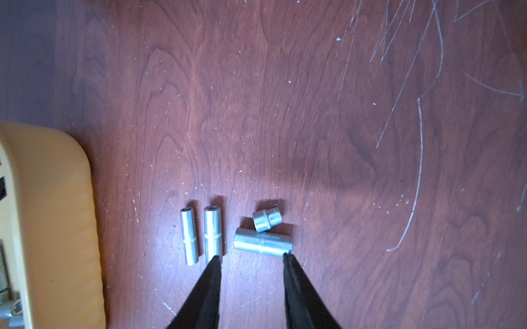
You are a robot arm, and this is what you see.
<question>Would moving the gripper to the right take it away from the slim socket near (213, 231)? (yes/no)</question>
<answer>Yes</answer>
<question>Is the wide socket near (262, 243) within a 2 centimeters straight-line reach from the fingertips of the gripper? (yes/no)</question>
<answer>No</answer>
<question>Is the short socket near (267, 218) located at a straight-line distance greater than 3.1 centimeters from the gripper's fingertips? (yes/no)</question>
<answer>Yes</answer>
